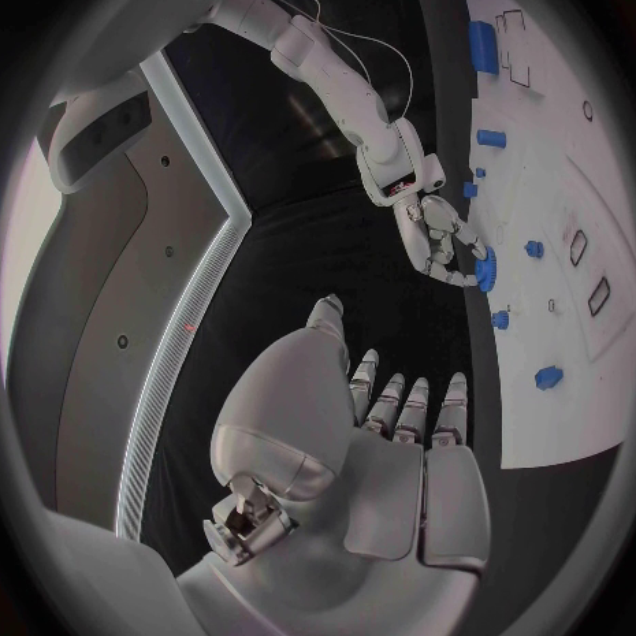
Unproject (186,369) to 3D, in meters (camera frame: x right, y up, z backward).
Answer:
(-0.982, -0.311, -1.145)

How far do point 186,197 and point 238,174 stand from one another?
535mm

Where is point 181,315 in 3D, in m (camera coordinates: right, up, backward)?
(-1.041, 0.015, -1.169)

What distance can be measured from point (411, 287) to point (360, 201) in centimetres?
70.0

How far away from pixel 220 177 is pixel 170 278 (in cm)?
82.8

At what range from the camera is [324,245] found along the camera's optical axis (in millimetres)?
1099

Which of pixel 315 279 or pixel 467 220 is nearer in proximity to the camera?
pixel 467 220

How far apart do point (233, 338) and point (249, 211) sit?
1154 mm

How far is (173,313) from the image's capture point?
112.6cm

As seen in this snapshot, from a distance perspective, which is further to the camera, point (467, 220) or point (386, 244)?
point (386, 244)

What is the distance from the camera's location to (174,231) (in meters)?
1.07

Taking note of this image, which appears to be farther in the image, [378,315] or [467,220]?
[378,315]

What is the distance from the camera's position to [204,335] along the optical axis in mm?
1218

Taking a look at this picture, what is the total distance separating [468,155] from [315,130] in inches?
46.88

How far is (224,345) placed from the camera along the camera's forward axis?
3.534ft

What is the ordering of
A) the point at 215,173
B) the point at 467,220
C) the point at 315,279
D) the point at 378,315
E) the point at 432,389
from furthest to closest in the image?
the point at 215,173, the point at 315,279, the point at 378,315, the point at 432,389, the point at 467,220

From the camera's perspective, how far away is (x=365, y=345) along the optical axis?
2.372 feet

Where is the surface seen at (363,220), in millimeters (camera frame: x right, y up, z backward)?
(281, 489, -1062)

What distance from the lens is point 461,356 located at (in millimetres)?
535

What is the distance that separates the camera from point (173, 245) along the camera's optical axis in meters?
1.08

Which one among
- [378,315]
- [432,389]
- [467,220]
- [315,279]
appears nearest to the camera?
[467,220]

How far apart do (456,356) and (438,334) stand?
98mm

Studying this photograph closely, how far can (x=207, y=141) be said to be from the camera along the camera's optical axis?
3.666 feet
